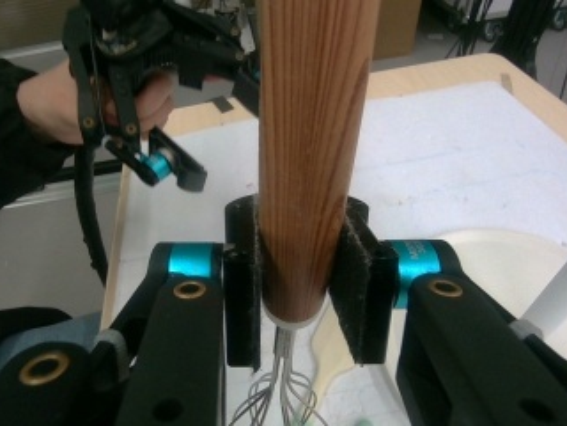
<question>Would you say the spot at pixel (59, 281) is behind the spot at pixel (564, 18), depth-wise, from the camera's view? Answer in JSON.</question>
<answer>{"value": false}</answer>
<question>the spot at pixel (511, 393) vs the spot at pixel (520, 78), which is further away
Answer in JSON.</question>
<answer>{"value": "spot at pixel (520, 78)"}</answer>
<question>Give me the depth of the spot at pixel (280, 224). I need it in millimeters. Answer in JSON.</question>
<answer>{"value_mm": 82}</answer>
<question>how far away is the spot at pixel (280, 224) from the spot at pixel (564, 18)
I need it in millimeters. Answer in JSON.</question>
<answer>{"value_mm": 2577}</answer>
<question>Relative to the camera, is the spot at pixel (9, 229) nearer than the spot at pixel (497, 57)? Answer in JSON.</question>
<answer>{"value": false}</answer>
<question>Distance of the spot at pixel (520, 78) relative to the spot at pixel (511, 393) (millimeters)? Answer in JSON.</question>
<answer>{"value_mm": 660}</answer>
